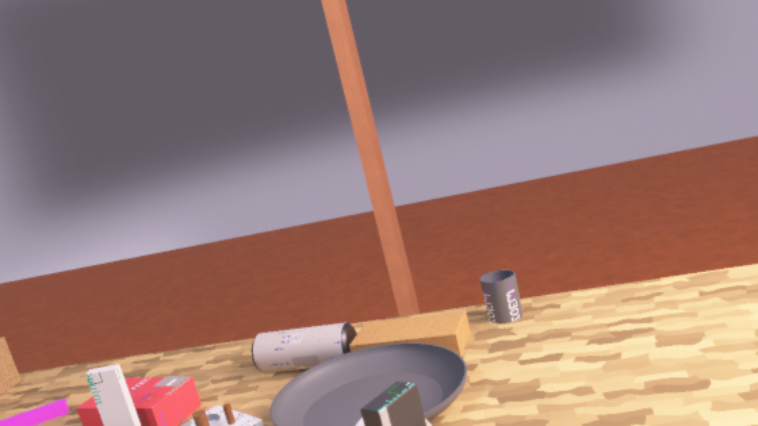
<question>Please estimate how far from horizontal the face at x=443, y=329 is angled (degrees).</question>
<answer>2 deg</answer>
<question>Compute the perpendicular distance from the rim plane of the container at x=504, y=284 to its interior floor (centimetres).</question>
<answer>5 centimeters</answer>
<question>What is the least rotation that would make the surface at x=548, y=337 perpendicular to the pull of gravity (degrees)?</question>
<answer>0 deg</answer>
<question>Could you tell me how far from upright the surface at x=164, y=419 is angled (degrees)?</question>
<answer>1 deg</answer>
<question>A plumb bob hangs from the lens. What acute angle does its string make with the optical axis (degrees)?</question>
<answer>78 deg</answer>
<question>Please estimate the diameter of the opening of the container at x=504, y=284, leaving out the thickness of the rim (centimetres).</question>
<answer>4 centimeters</answer>
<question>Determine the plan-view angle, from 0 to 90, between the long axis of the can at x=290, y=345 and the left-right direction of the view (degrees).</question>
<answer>15 deg</answer>
